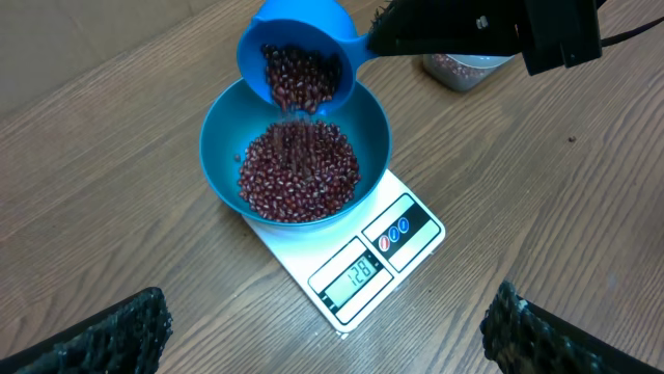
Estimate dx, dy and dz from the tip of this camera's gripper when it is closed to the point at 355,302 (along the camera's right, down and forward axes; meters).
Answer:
(0.021, 0.075, 0.223)

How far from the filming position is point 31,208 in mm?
368

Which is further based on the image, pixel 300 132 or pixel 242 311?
pixel 300 132

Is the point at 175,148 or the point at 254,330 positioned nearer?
the point at 254,330

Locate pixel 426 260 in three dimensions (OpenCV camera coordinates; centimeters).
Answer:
(9.7, 7.6, 35.4)

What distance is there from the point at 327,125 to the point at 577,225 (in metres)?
0.30

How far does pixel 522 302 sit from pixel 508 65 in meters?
0.49

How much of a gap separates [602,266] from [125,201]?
525mm

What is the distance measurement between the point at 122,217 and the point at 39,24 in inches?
9.79

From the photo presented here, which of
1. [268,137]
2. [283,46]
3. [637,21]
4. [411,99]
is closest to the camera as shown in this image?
[283,46]

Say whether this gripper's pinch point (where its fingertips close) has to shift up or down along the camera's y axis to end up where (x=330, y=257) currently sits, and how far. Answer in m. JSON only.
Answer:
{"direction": "down", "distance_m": 0.034}

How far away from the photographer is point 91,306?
32.6 centimetres

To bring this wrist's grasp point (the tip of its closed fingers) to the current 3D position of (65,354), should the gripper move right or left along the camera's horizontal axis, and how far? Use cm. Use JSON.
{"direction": "left", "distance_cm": 4.8}

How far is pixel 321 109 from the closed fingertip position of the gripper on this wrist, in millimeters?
191

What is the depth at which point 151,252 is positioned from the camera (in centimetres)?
35.0

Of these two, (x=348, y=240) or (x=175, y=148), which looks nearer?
(x=348, y=240)

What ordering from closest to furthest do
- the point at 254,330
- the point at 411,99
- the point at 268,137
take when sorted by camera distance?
the point at 254,330 < the point at 268,137 < the point at 411,99

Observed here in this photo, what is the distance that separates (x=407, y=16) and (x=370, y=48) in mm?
28

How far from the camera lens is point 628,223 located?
377 mm

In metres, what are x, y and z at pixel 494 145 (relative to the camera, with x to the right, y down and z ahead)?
(0.199, -0.052, 0.418)

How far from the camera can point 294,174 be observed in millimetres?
330

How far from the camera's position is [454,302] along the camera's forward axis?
33.6 centimetres

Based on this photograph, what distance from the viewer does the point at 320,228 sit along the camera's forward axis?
34.1cm

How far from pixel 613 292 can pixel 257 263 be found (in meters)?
0.37

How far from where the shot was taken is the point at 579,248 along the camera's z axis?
14.30 inches

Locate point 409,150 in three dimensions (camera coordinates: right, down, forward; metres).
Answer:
(0.092, -0.046, 0.412)

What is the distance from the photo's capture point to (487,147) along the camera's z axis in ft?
1.37
